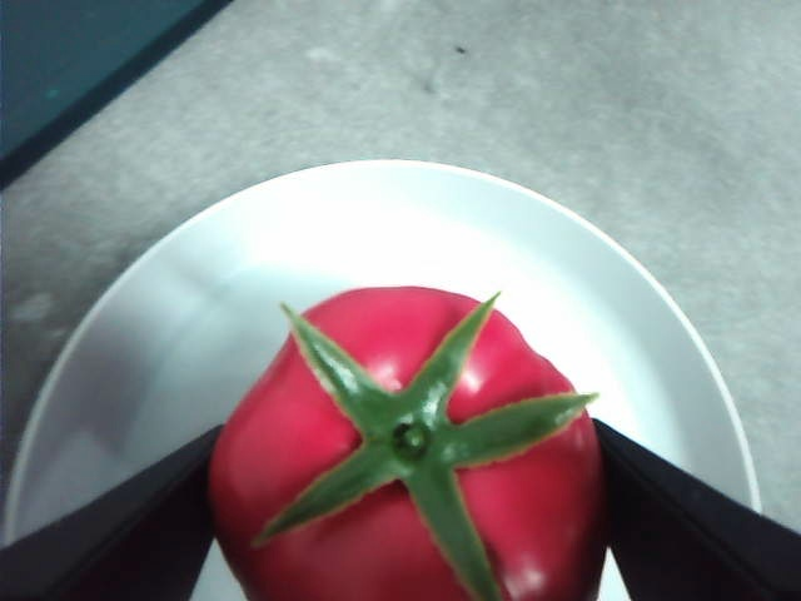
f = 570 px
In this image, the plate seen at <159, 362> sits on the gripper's left.
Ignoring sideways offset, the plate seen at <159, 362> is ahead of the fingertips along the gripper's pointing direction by 0.03 m.
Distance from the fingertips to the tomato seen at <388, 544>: 0.03 m.
